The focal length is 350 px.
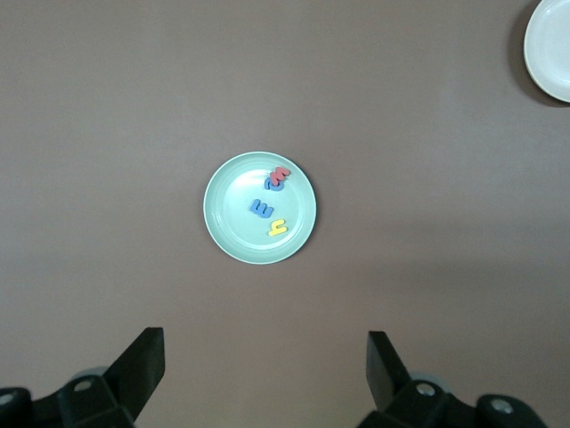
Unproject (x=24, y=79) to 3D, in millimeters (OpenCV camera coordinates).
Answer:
(-487, -255, 633)

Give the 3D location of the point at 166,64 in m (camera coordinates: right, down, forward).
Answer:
(-0.219, -0.275, 0.617)

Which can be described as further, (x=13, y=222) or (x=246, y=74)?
(x=13, y=222)

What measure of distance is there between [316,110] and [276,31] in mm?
153

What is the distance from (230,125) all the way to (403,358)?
0.541 meters

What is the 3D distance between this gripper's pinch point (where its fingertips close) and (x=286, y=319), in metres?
0.509

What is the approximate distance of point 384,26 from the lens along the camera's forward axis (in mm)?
589

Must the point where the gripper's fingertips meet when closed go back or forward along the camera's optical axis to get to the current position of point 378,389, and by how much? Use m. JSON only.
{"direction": "back", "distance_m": 0.032}

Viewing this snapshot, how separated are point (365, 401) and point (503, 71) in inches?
25.57

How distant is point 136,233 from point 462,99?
25.13 inches

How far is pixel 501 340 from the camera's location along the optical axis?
2.092 ft

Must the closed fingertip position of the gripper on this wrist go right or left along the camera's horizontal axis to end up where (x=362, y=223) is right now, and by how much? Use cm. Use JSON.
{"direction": "right", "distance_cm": 14.7}

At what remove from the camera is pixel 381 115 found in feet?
1.987

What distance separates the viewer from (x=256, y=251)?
63.2 cm

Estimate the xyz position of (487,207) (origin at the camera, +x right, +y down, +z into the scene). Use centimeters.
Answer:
(35.7, -1.9, 61.3)

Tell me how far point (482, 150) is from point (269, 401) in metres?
0.616

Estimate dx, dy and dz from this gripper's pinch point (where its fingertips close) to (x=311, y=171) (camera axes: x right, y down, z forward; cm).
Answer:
(5.3, -14.5, 45.9)

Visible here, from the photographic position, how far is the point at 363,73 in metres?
0.600

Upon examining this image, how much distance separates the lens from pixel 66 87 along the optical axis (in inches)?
24.84

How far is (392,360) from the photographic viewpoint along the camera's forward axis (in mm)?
123

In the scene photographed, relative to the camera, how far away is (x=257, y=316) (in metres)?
0.659

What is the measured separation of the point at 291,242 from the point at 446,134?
0.333m

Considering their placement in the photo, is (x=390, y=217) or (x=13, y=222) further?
(x=13, y=222)

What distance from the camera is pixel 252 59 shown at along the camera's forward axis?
1.993 feet
